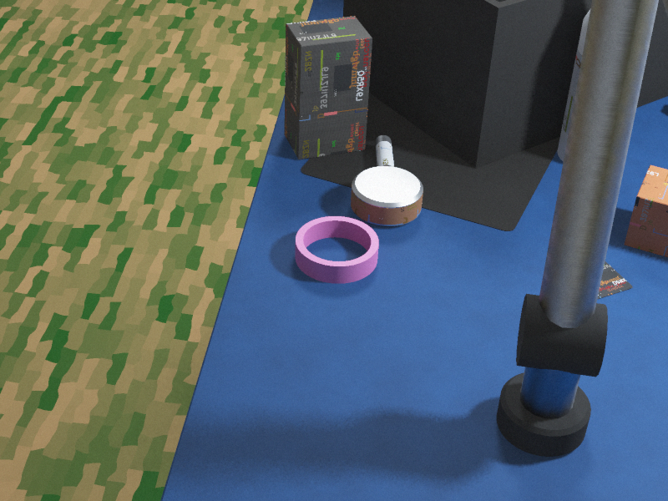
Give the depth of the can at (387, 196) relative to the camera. The can at (387, 196) appears at a camera distance of 4.1ft.
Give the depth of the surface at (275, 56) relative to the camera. The surface at (275, 56) appears at a camera distance of 9.7ft.
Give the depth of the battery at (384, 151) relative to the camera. The battery at (384, 151) appears at a camera distance of 4.4ft.
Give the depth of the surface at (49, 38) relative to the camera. The surface at (49, 38) appears at a camera distance of 9.8ft.
